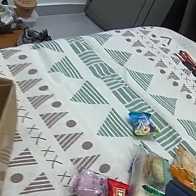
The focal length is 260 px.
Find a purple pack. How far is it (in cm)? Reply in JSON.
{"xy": [89, 184], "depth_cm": 33.5}
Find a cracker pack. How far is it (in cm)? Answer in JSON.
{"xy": [148, 177], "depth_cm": 34.0}
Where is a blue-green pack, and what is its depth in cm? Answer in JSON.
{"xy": [141, 124], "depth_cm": 45.1}
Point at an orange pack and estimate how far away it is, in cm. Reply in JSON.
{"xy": [185, 166], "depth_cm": 36.0}
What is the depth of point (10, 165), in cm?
34.9
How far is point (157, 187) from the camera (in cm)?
33.1
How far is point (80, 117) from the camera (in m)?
0.439
